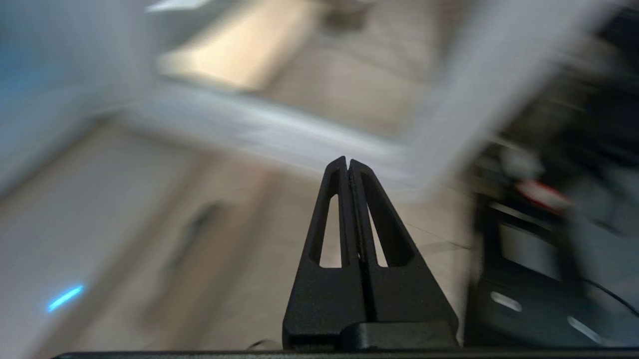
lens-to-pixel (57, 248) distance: 0.311 m
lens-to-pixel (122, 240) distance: 0.332 m
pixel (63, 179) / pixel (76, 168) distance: 0.018 m
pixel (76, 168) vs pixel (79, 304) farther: pixel (76, 168)
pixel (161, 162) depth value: 0.396 m
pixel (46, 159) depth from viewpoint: 0.348 m
